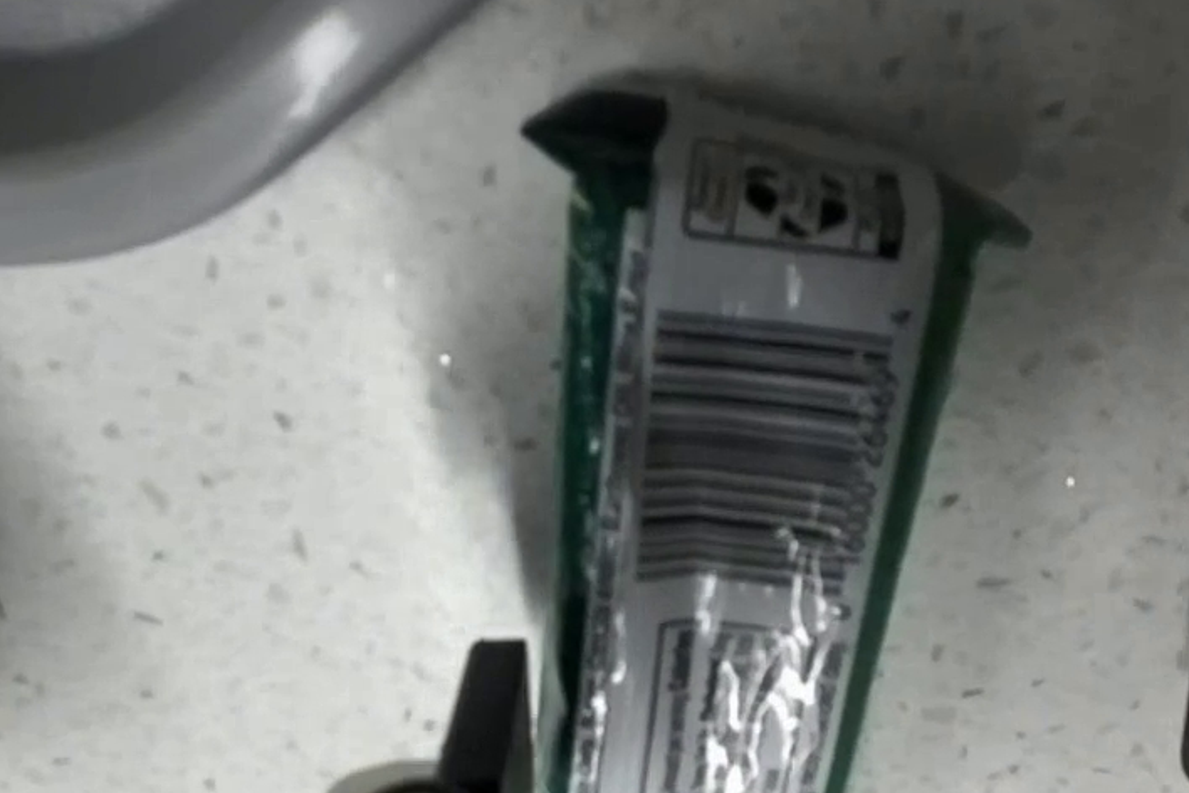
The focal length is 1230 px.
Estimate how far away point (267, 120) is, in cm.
12.6
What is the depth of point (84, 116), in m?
0.132
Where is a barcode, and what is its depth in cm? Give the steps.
Location: (771, 393)
Opposite edges: (646, 445), (880, 464)
Span in pixels = sqrt((880 - 646)^2 + (464 - 445)^2) = 235 px
True span ≈ 2.6 cm
Distance from the camera = focal length * true span / span in pixels = 1230 * 2.6 / 235 = 13.6 cm
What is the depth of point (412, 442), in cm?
16.3
